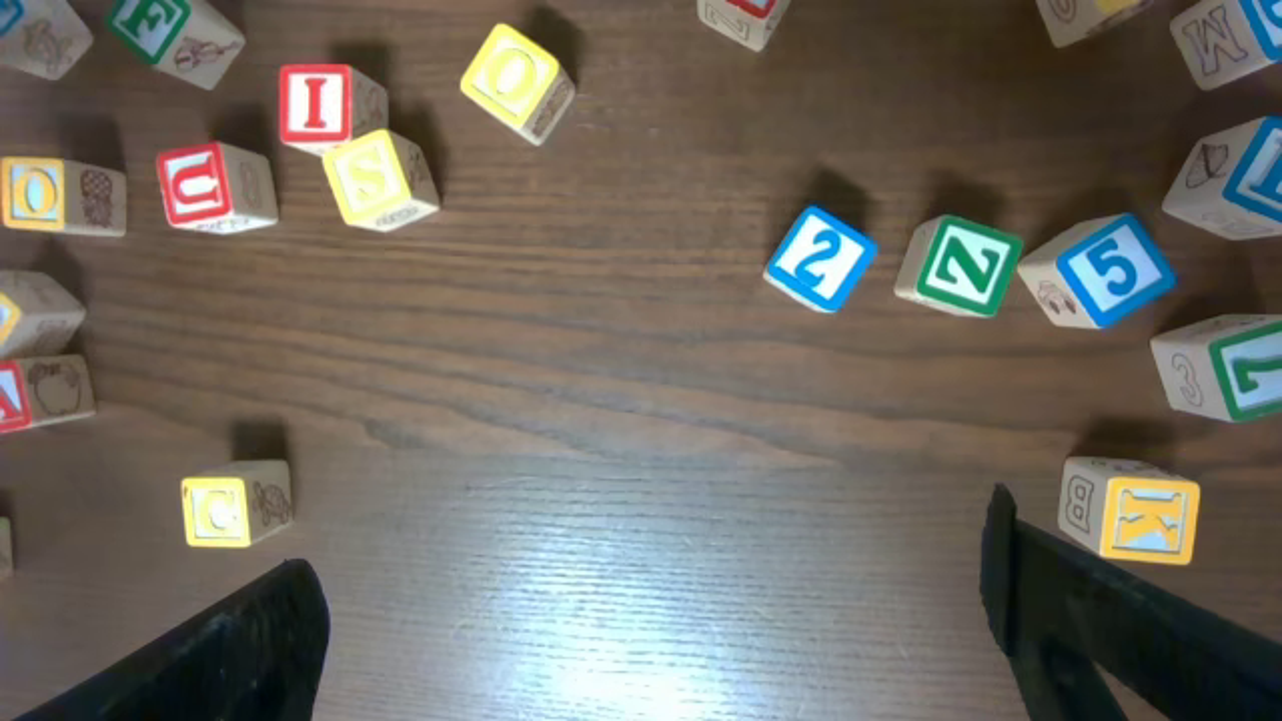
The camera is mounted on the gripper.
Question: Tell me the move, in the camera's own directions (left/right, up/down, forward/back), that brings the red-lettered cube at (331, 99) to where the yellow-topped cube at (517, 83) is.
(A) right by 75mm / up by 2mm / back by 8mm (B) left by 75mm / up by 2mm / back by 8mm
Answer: A

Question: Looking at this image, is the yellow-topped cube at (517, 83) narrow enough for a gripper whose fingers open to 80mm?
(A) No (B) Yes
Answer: B

